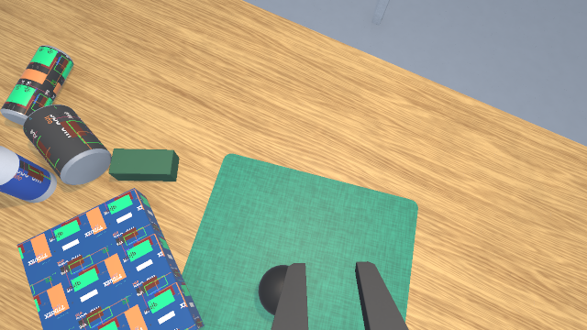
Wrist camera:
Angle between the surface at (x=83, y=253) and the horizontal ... 0°
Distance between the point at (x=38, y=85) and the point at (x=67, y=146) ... 148 mm
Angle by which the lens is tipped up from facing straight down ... 21°
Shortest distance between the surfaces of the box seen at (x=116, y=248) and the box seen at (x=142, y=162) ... 26 mm
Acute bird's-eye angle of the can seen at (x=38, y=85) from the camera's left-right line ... 79°
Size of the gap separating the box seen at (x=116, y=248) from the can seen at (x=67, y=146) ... 58 mm
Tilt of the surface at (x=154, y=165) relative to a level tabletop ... 0°
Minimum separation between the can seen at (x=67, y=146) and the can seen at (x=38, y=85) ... 22 mm
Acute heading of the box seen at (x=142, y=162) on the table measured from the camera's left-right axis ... 0°
